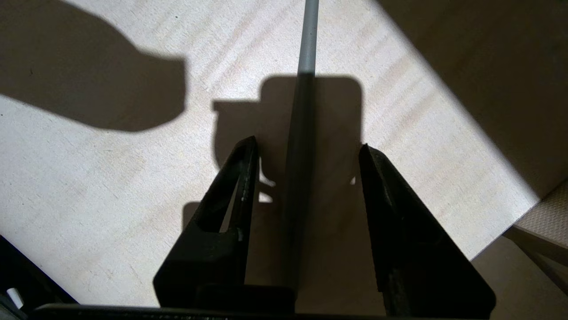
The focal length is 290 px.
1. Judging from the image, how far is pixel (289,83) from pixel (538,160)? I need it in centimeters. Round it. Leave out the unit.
11
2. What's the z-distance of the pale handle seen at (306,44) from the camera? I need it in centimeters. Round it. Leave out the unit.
11
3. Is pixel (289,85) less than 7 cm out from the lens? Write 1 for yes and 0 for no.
0
